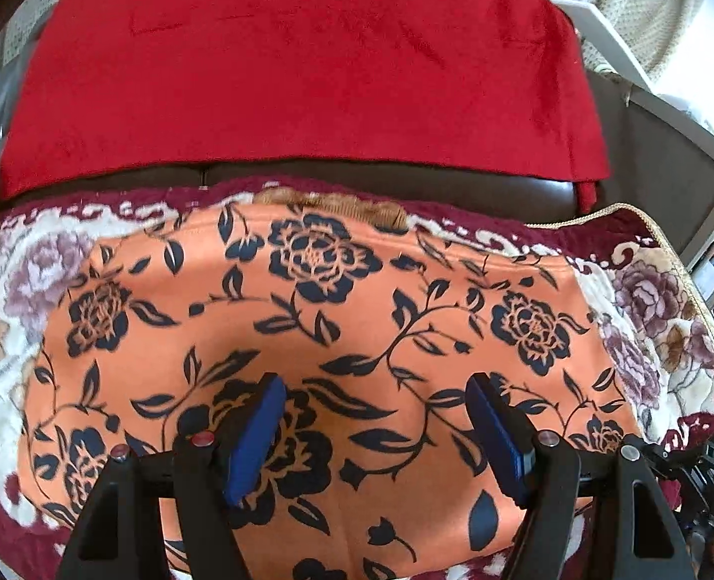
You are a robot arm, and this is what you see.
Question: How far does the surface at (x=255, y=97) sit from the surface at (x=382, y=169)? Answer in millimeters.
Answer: 207

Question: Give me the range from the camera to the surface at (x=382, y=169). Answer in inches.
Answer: 15.9

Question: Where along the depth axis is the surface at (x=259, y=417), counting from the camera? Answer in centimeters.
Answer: 9.2

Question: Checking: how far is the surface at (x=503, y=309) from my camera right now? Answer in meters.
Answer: 0.217

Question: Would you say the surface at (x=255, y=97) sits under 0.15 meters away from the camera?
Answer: No.

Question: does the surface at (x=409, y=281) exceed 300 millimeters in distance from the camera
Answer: No.

